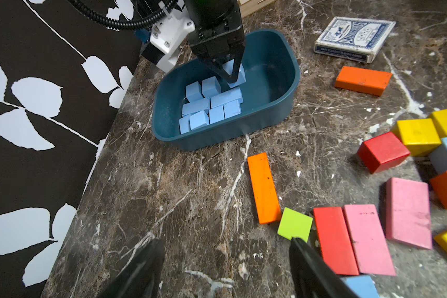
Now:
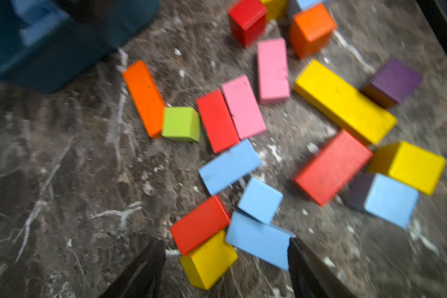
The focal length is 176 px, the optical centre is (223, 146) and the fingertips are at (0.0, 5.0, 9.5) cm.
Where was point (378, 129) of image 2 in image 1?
out of view
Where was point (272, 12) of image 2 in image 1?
[412, 153]
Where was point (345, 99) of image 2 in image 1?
out of view
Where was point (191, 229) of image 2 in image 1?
out of view
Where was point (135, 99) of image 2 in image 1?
[253, 183]
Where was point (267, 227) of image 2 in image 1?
out of view
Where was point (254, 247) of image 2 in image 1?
out of view
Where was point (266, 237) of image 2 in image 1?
out of view
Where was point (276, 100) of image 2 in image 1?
[410, 244]
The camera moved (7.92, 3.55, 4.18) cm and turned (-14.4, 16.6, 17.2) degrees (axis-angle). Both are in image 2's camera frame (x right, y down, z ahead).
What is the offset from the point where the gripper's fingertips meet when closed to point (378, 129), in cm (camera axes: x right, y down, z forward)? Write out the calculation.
In image 1: out of view, so can't triangulate
Depth: about 15.7 cm
Right of the camera = (x - centre x) * depth / focal length = (378 - 223) * 15.7 / 176 = 13.8 cm
Down from the camera = (y - centre y) * depth / focal length = (129 - 146) * 15.7 / 176 = -1.5 cm
From the fingertips = (right, down, depth) - fingertips = (13.8, -1.5, 15.7) - (0.0, 5.0, 9.5) = (13.8, -6.5, 6.2) cm
Would the fingertips close on that exact spot? no
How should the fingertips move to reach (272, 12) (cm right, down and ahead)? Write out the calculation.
In image 1: (412, 153)
Lens distortion: small, but non-square pixels can throw off triangulation
Depth: about 19.4 cm
Right of the camera: about 5.4 cm
Down from the camera: about -13.8 cm
From the fingertips = (right, down, depth) - fingertips = (5.4, -13.8, 19.4) - (0.0, 5.0, 9.5) = (5.4, -18.8, 9.9) cm
Would the fingertips close on that exact spot? no
